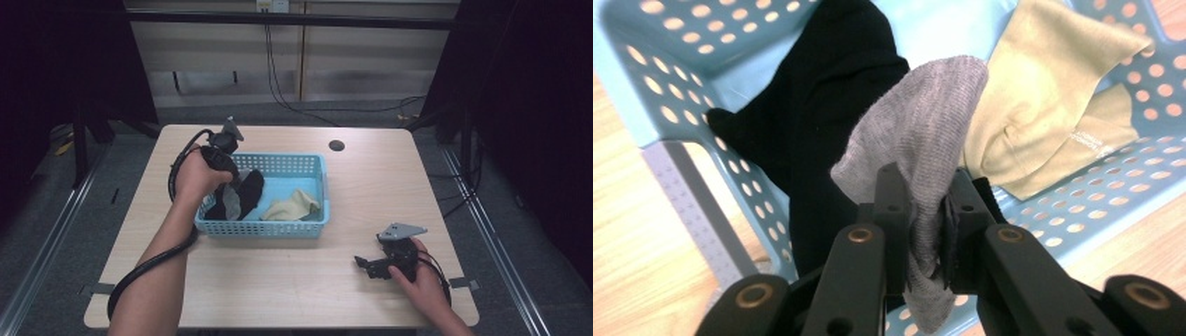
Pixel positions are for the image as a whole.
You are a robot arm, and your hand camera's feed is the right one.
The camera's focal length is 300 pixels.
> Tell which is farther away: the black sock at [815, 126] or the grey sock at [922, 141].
The black sock.
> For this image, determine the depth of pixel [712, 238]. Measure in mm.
Approximately 131 mm.
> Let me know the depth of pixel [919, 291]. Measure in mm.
Approximately 94 mm.
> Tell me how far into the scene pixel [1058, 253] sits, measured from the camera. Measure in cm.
Approximately 15.3 cm.
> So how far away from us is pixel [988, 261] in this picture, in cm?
Approximately 7.0 cm.
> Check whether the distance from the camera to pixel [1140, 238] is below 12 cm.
Nope.
